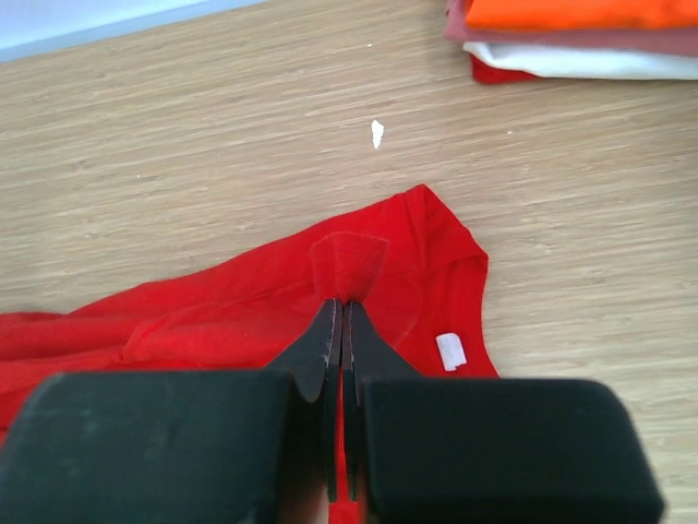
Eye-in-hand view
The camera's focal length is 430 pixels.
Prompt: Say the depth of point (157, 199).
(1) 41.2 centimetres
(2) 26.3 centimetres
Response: 1

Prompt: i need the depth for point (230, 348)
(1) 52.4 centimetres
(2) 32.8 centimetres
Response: 2

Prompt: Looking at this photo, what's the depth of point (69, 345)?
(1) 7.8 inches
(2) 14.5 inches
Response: 2

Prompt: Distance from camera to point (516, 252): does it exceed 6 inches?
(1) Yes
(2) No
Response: 1

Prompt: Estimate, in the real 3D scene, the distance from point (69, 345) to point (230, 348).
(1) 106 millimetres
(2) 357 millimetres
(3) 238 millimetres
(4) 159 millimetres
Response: 4

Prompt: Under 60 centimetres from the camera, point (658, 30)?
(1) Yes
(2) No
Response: 1

